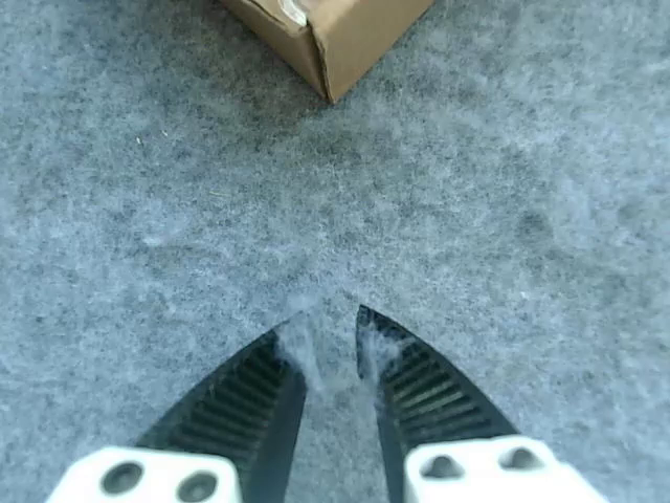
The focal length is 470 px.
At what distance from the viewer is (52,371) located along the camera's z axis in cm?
14.3

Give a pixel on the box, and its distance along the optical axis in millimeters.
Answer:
(340, 43), 113 millimeters

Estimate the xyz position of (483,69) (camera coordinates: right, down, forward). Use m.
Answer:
(0.043, -0.052, 0.137)

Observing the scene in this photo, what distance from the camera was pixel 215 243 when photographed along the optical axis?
0.141 metres

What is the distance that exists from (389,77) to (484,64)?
1.07 inches

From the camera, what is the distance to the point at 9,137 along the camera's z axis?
150 millimetres

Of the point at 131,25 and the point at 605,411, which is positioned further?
the point at 131,25

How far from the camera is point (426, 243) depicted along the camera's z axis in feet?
0.441

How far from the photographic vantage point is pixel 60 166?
14.8cm

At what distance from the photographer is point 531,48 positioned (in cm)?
13.6

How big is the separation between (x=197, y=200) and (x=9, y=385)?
8.0 cm

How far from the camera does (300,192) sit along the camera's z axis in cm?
13.9

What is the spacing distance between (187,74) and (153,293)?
0.067 meters

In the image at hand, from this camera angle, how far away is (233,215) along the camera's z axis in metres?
0.141

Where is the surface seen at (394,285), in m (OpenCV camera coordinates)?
(0.017, 0.010, 0.134)

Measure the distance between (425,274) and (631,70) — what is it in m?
0.080

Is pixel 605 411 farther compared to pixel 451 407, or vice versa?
pixel 605 411

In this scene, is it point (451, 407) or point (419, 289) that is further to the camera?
point (419, 289)
